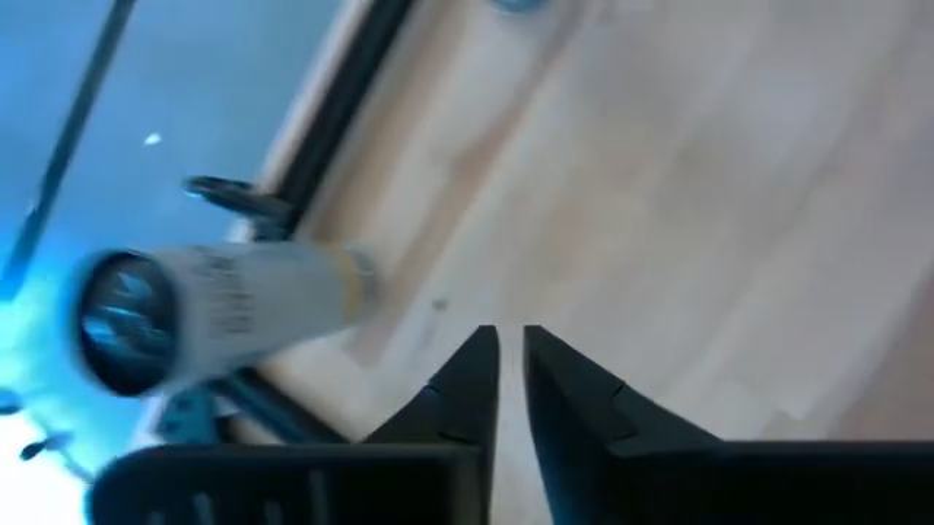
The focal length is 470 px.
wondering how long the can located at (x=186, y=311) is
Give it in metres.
0.155
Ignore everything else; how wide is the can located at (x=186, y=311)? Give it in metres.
0.056
